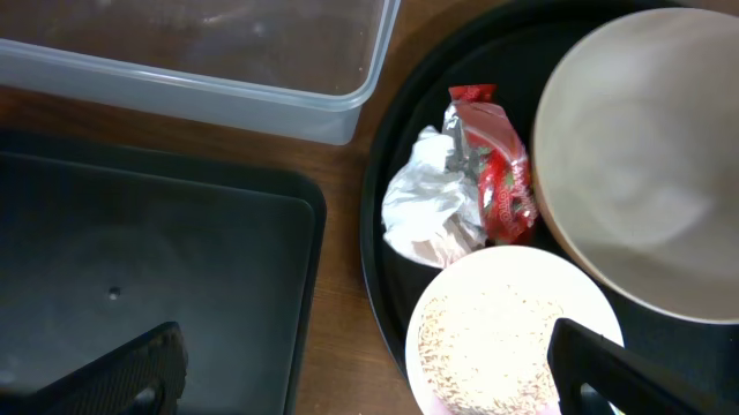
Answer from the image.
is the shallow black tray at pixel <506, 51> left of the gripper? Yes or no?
No

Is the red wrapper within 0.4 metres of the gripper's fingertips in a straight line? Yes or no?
Yes

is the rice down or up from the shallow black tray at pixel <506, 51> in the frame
Down

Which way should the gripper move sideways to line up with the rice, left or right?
Right

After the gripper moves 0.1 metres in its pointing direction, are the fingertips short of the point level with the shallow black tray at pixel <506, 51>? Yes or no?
Yes

